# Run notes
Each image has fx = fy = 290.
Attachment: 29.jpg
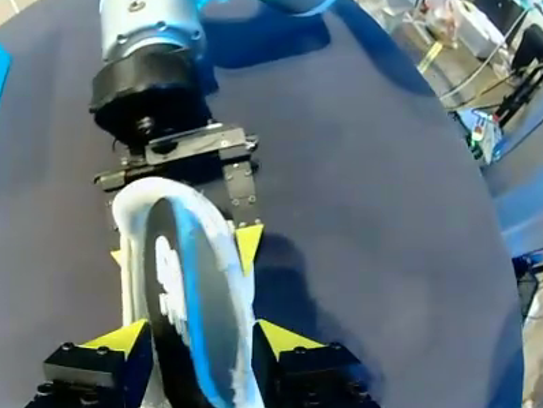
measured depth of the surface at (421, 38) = 145.8 cm
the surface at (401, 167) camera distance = 28.0 cm
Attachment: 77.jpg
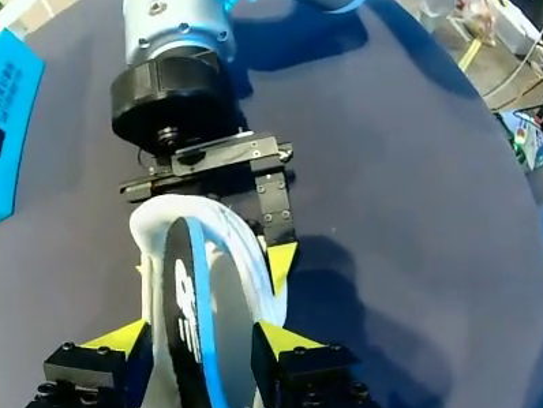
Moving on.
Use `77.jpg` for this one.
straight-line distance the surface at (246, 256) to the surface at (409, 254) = 15.3 cm
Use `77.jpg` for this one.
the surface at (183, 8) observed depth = 18.0 cm
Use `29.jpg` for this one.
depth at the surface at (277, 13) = 36.0 cm
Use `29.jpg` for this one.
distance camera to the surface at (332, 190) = 26.9 cm
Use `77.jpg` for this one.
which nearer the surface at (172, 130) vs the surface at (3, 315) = The surface at (172, 130)
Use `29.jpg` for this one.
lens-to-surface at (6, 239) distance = 23.8 cm
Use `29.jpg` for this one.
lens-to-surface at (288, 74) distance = 31.6 cm
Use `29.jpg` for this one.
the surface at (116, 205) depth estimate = 13.6 cm
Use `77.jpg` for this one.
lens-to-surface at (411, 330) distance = 20.0 cm
